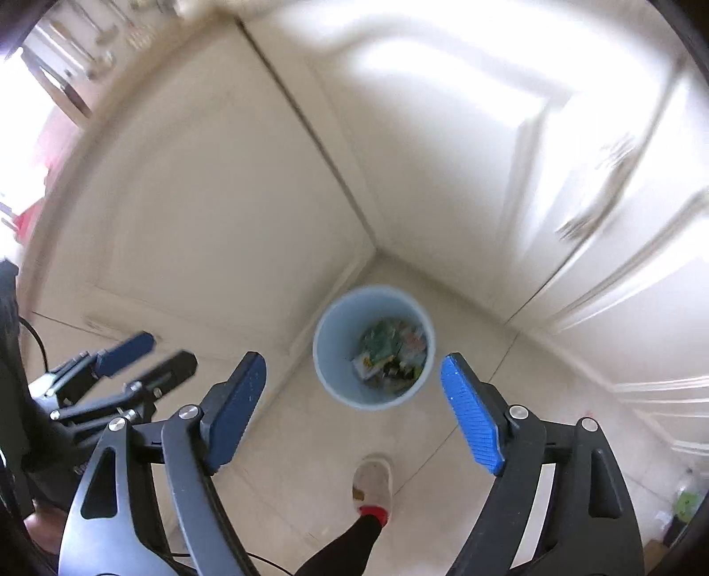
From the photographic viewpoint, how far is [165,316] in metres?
0.354

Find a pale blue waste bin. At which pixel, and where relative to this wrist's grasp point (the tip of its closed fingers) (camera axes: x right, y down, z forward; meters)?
[337, 355], offset (-0.035, 0.120, 0.495)

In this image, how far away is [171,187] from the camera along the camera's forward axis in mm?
267

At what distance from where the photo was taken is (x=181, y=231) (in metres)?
0.312

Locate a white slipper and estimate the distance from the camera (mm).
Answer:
[375,481], 599 mm

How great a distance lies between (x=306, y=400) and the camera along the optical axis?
736 millimetres

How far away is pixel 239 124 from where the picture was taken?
28.6cm

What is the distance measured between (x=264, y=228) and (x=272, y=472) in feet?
2.436

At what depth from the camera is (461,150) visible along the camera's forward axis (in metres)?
0.219

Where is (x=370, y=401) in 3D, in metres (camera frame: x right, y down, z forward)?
(0.040, 0.249, 0.562)

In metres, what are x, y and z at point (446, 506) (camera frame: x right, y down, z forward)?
(0.251, 0.581, 0.518)

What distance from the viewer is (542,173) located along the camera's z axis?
0.172 metres

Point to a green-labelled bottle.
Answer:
(685,501)

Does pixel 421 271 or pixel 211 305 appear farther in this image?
pixel 421 271

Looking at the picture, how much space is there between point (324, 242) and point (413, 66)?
43.0 cm

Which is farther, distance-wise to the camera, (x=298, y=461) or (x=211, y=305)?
(x=298, y=461)

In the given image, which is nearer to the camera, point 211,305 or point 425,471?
point 211,305

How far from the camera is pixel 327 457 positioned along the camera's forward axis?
0.665 m

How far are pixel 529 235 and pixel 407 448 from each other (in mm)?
597

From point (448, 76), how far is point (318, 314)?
62.5cm
